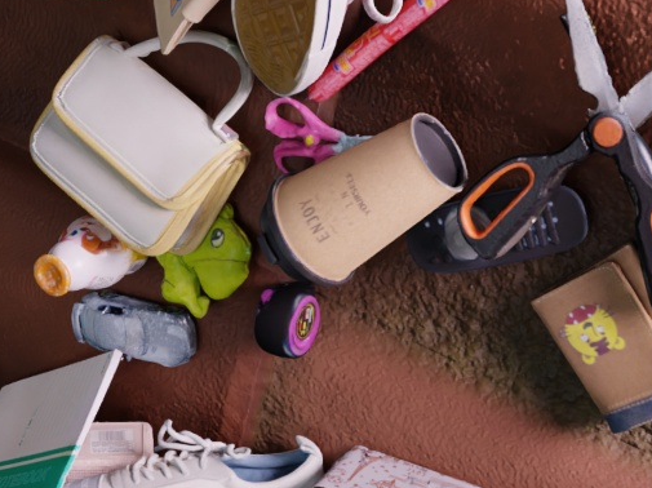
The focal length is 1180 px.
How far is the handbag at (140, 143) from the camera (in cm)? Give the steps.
Endpoints: (153, 37), (151, 256)
Real span ≈ 17.3 cm
Apparent span = sqrt((153 - 151)^2 + (256 - 37)^2) = 219 px
Depth = focal length * real span / apparent span = 1180 * 17.3 / 219 = 93.2 cm
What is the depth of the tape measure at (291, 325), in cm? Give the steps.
Endpoints: (287, 283), (287, 358)
Real span ≈ 6.0 cm
Apparent span = 358 - 283 = 75 px
Depth = focal length * real span / apparent span = 1180 * 6.0 / 75 = 94.4 cm
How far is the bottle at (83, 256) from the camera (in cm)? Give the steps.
Endpoints: (108, 230), (48, 295)
Real span ≈ 7.4 cm
Apparent span = sqrt((108 - 48)^2 + (295 - 230)^2) = 88 px
Depth = focal length * real span / apparent span = 1180 * 7.4 / 88 = 99.2 cm
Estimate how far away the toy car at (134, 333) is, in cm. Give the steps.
Endpoints: (70, 312), (198, 345)
Real span ≈ 11.7 cm
Apparent span = sqrt((198 - 70)^2 + (345 - 312)^2) = 132 px
Depth = focal length * real span / apparent span = 1180 * 11.7 / 132 = 104.6 cm
